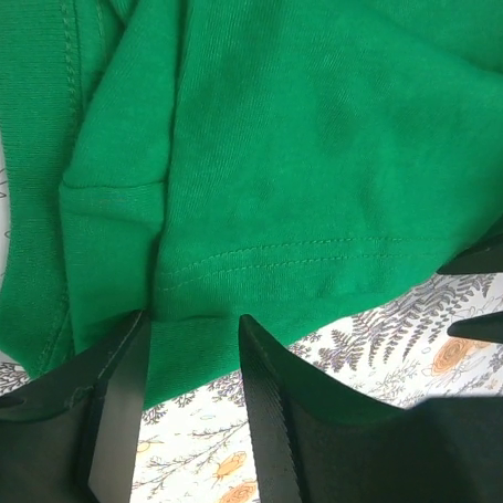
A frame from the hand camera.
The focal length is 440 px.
Projected onto the approach axis, the distance from the fingertips to the green cloth at column 278, row 160 comes to 2.5 centimeters.
The left-right offset of the green cloth at column 278, row 160 with respect to the end effector is 2.6 centimeters right.
